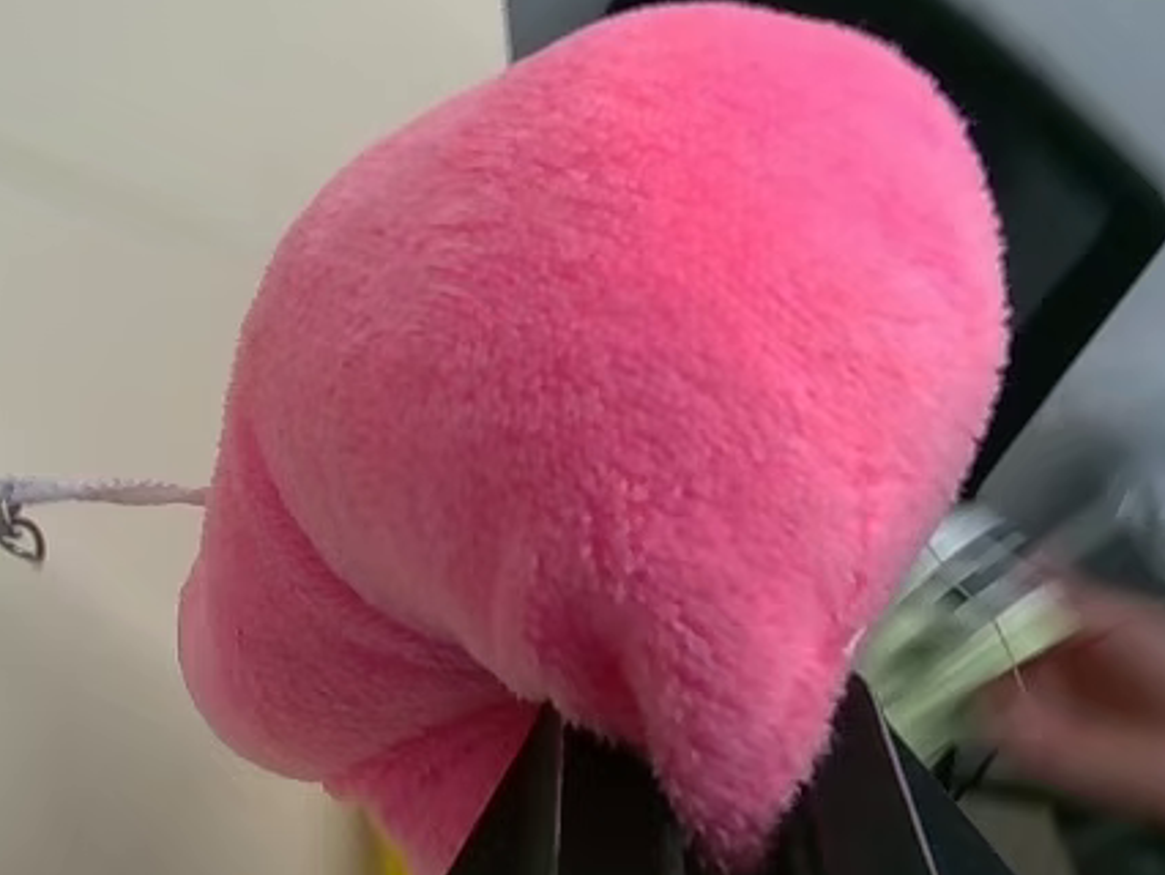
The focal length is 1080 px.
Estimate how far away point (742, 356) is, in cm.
6.4
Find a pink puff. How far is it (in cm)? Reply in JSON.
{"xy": [608, 395], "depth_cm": 6.4}
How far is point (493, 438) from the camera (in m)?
0.07
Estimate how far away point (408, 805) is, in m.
0.11
